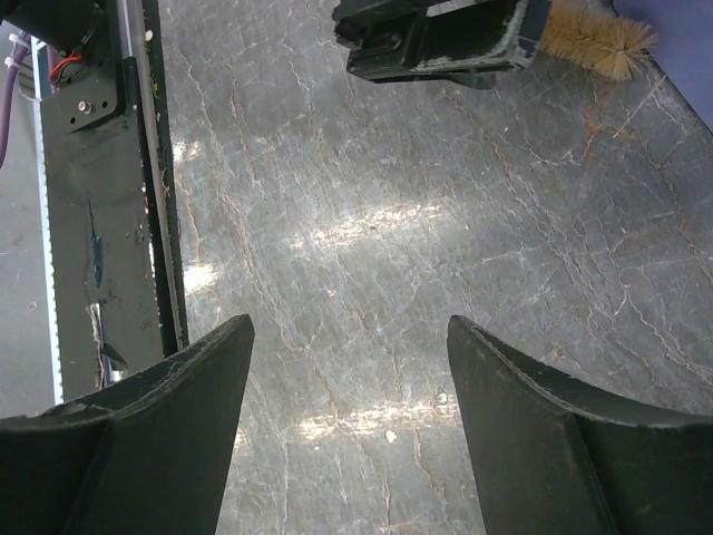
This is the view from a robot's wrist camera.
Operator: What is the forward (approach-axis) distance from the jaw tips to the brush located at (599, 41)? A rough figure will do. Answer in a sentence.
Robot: Along where the gripper points, the separation between its tips and the brush located at (599, 41) is 6 inches.
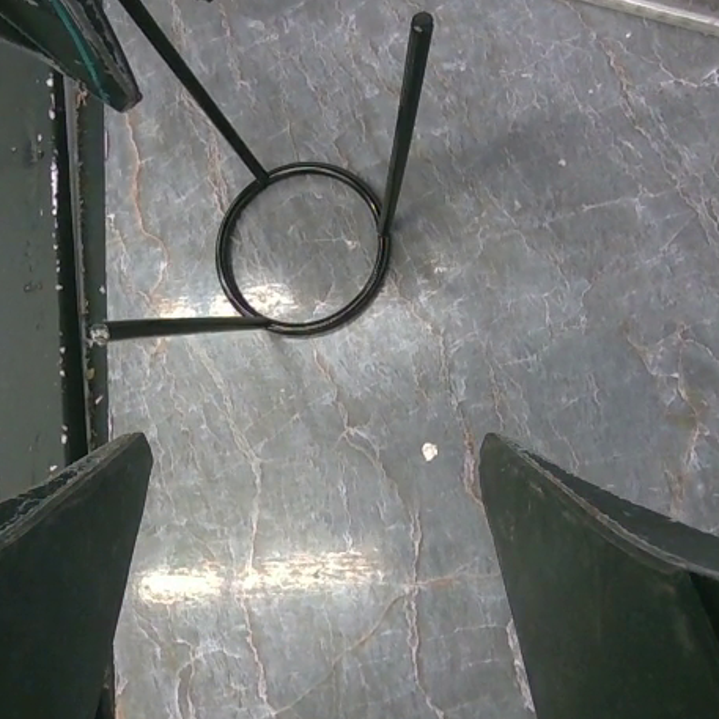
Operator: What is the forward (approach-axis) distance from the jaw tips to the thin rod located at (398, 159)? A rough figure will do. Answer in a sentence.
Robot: Along where the gripper points, the separation between its tips and the thin rod located at (398, 159) is 4 inches.
